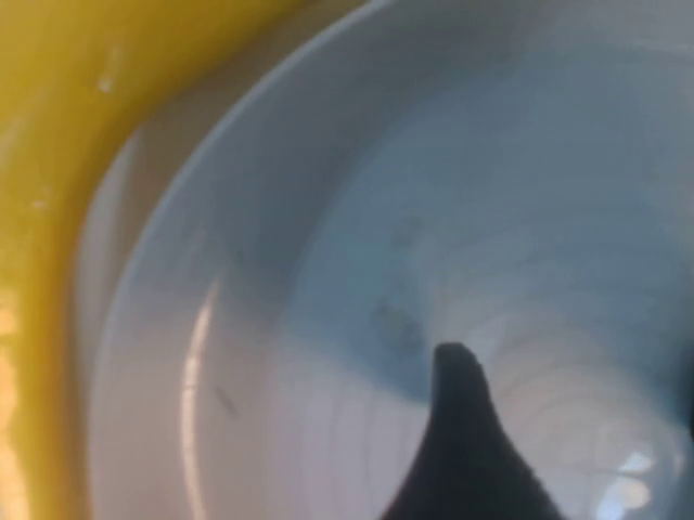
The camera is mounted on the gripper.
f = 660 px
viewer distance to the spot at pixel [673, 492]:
13.3 centimetres.
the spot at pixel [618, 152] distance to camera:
12.3 centimetres.
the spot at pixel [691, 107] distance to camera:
11.9 centimetres.
